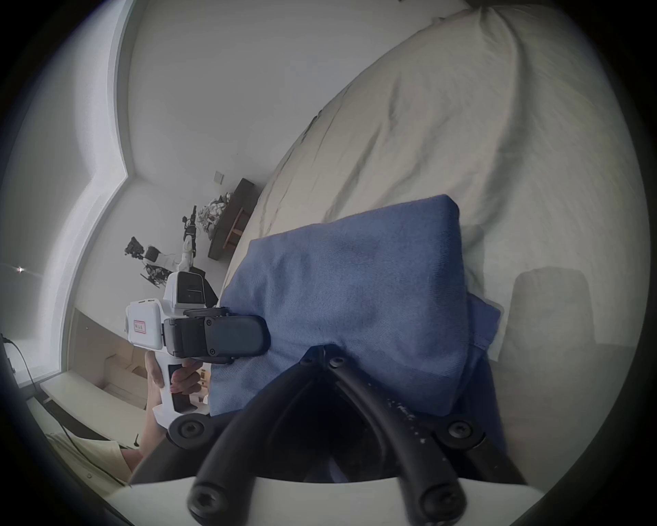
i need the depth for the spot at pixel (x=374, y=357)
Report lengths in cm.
8.8 cm
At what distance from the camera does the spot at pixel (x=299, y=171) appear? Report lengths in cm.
56.8 cm
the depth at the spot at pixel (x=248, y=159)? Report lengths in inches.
57.9 in
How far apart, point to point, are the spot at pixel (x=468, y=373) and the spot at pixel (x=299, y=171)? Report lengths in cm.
62.9 cm
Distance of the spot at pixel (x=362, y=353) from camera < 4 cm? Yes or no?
no
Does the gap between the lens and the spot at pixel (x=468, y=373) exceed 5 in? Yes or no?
no
